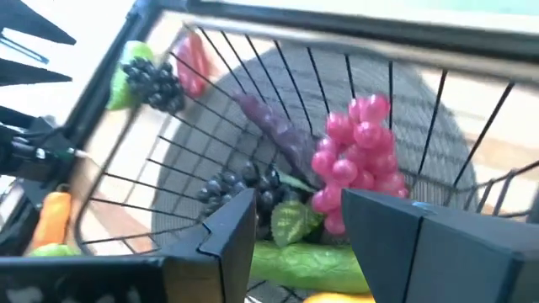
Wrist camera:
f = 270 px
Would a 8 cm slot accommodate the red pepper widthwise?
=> yes
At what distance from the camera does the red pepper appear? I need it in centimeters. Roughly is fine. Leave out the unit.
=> 41
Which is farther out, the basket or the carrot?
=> carrot
